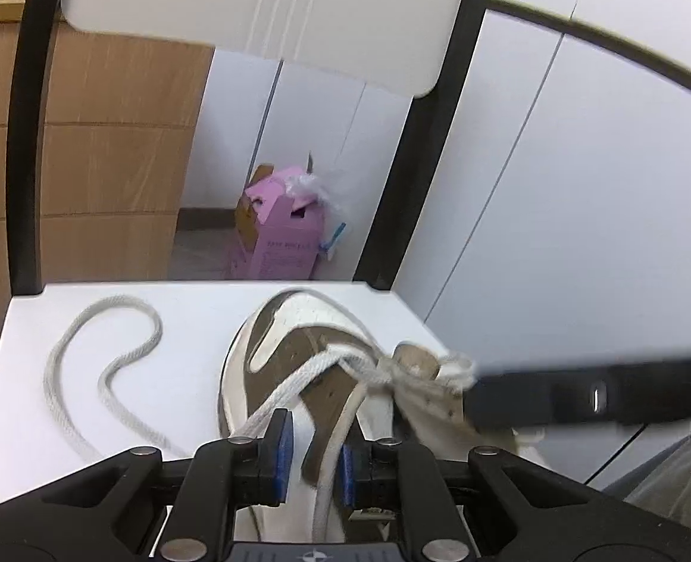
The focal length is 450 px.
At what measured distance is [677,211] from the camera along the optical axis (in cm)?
38.5

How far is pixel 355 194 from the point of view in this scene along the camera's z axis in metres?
0.84

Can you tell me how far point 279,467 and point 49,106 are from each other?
59.3 centimetres

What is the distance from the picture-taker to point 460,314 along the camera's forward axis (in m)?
0.65

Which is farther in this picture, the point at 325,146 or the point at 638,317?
the point at 325,146

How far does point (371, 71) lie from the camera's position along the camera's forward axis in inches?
12.74

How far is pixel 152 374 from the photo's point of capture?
25.0 cm

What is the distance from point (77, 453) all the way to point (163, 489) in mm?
149

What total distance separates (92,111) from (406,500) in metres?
0.62

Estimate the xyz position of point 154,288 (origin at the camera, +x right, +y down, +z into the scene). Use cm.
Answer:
(-14.6, 0.4, 32.0)

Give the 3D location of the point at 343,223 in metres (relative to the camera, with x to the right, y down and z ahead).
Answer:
(-0.003, -0.108, 0.838)

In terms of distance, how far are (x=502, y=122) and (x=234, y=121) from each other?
755 millimetres

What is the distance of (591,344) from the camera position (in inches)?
18.93

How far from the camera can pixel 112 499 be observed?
0.07m

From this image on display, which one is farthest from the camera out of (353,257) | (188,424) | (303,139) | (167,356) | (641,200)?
(303,139)

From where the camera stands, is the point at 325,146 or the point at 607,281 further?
the point at 325,146

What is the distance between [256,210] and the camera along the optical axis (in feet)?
2.82

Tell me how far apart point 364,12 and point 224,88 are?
853 millimetres

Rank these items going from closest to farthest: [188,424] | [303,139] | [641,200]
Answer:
[188,424] < [641,200] < [303,139]

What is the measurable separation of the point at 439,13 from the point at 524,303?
0.38 meters

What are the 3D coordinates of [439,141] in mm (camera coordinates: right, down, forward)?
(84, -124, 379)

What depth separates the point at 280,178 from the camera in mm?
889

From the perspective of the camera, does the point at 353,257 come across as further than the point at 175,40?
Yes
